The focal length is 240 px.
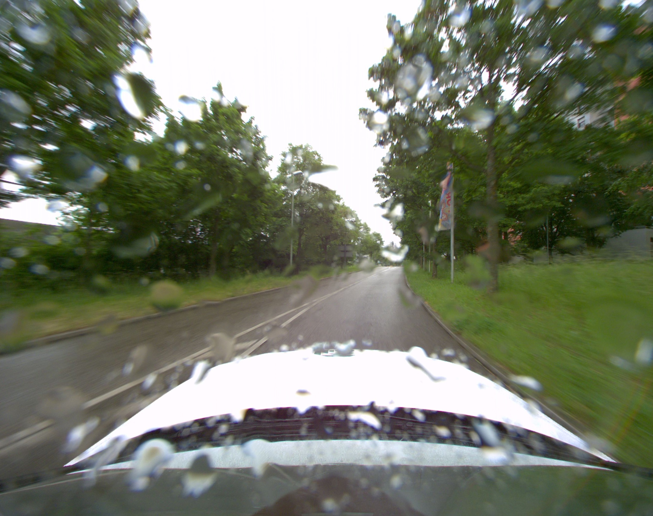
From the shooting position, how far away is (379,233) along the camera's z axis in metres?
75.9

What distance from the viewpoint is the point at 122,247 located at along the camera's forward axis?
55.6ft

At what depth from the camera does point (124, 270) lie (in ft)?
52.2

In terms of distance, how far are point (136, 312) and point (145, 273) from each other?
13.4 meters

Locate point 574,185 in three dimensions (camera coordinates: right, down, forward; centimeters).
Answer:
(2028, -582, 2033)

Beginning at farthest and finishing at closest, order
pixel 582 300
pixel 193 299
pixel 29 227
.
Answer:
pixel 29 227 > pixel 193 299 > pixel 582 300

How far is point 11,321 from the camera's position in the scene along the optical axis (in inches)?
199

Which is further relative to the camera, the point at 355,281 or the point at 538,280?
the point at 355,281

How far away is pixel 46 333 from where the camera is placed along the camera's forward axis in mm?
4869

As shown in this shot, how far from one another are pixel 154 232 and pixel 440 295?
59.6 ft

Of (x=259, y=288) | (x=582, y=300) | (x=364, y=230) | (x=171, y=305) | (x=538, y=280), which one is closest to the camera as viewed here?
(x=582, y=300)

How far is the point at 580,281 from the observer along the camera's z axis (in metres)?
6.33

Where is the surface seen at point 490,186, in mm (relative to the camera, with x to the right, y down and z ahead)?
(4757, -2063, 7302)

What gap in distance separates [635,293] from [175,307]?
37.4ft

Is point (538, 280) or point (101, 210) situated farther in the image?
point (101, 210)

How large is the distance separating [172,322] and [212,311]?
1.41m

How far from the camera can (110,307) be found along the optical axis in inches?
277

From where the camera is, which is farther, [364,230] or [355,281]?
[364,230]

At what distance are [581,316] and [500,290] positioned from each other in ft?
7.38

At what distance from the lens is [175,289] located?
38.3ft

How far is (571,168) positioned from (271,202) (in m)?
13.7

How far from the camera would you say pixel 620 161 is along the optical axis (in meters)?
5.24

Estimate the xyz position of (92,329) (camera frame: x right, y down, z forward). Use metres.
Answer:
(-5.33, 1.61, 5.47)
